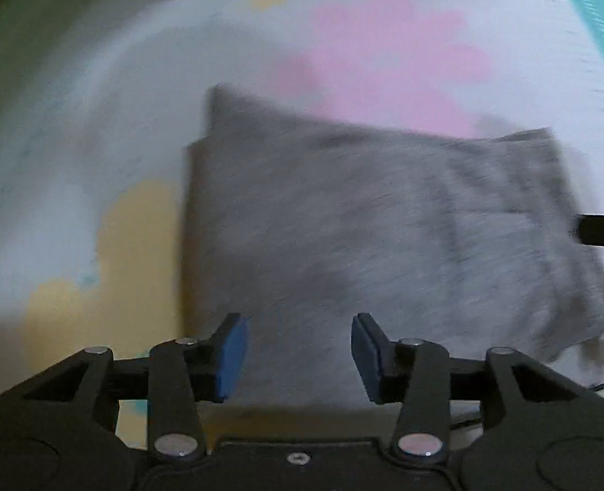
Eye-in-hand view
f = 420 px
### What's the as-the-crow-flies distance from the surface at <351, 28> to the sheet near <19, 131>? Round it.
about 16 in

### Tell me the distance from the viewpoint to the sheet near <19, 131>. Round it.
about 15 in

### Work out how much farther the surface at <92, 8> lies from the camera than the surface at <447, 64> does. Round it.
about 4 in

